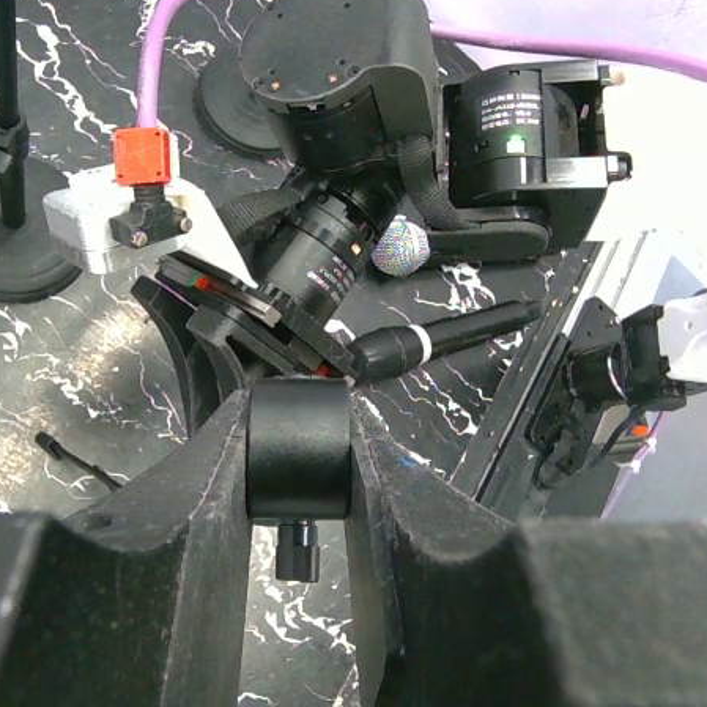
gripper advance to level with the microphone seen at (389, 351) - 240 millimetres.
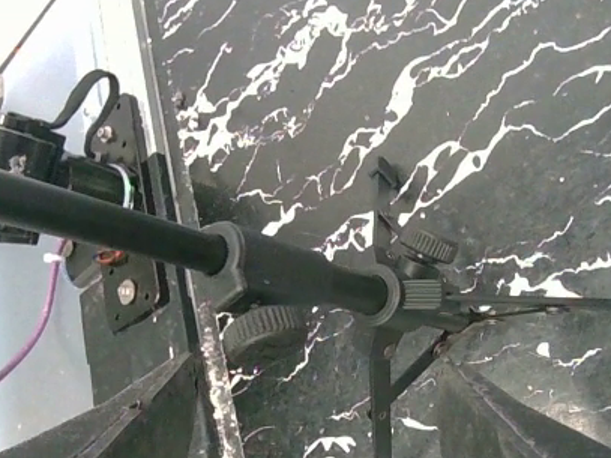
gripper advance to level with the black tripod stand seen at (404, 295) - 44 millimetres.
